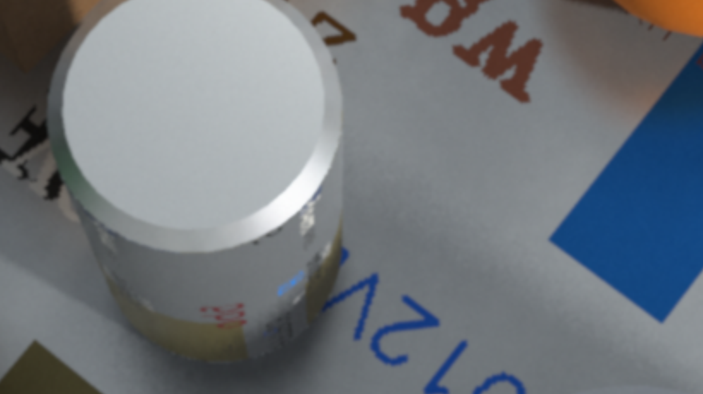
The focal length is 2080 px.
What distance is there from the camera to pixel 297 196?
455 millimetres

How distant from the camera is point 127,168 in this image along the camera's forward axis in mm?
454

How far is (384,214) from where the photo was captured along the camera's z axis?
579mm

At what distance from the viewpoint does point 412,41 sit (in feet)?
1.95

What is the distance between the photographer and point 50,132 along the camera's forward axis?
46.0 cm

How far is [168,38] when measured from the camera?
0.46 m
